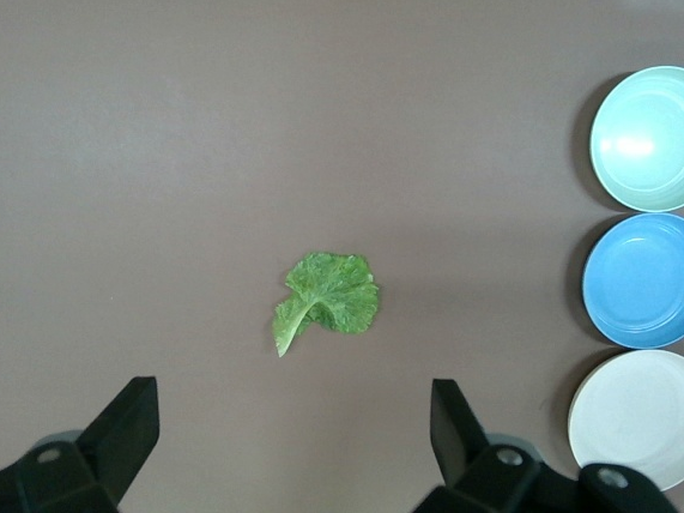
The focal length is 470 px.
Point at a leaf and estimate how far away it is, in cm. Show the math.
Position in the image: (334, 296)
Opposite edges: (275, 310), (373, 281)
Size in the image = sqrt((373 - 275)^2 + (310 - 281)^2) = 102 px
Real size ≈ 14.3 cm
Distance = focal length * real size / size in the image = 470 * 14.3 / 102 = 65.9 cm
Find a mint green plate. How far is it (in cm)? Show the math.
Position in the image: (648, 122)
Opposite edges: (646, 70), (646, 211)
Size in the image = 211 - 70 = 141 px
Real size ≈ 19.3 cm
Distance = focal length * real size / size in the image = 470 * 19.3 / 141 = 64.3 cm
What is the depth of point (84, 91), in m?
0.614
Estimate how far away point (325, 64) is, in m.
0.625
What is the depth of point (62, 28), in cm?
60.4
